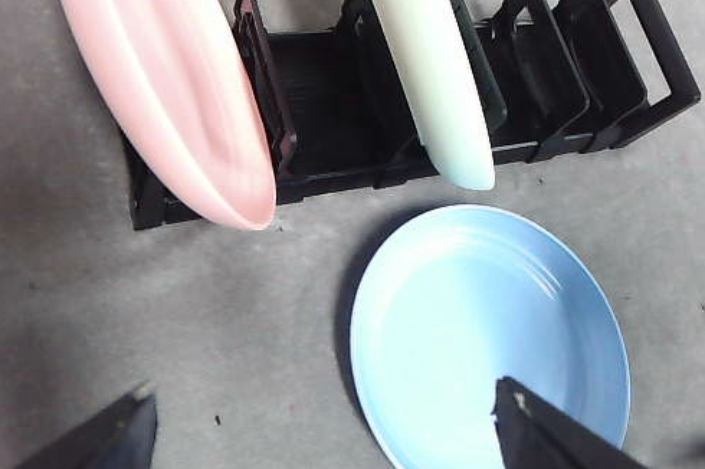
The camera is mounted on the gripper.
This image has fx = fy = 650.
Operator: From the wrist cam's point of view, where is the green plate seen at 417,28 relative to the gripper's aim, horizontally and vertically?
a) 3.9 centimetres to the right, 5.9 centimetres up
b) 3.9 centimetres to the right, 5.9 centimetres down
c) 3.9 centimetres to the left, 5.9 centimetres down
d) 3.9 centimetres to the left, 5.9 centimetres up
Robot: a)
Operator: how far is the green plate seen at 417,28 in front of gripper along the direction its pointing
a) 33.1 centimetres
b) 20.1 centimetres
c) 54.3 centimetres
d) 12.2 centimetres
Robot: b)
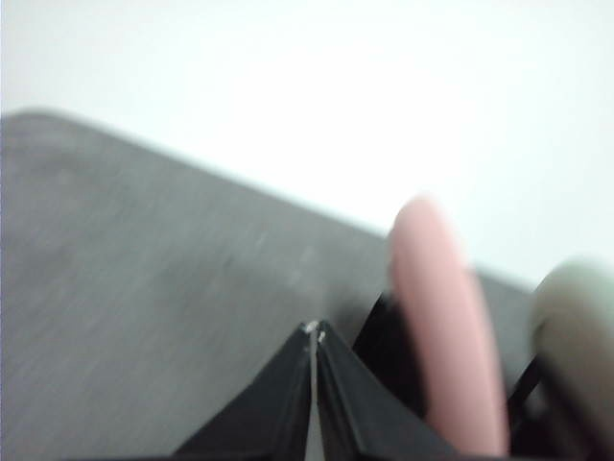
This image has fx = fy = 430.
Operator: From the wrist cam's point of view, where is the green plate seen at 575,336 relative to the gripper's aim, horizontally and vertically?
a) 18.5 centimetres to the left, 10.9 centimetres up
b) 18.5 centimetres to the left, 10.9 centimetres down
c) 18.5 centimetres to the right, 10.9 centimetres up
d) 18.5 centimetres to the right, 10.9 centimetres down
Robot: d)
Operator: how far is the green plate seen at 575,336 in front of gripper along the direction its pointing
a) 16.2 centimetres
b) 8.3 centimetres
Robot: a)
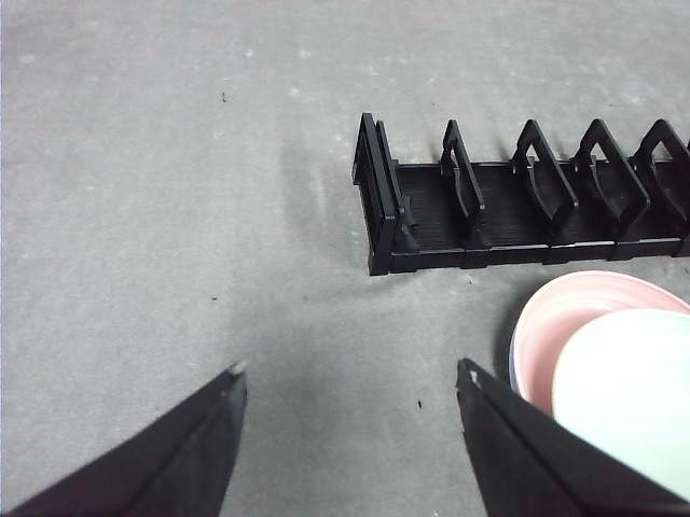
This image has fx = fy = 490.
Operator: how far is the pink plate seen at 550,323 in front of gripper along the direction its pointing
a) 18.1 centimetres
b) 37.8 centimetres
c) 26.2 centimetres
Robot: c)
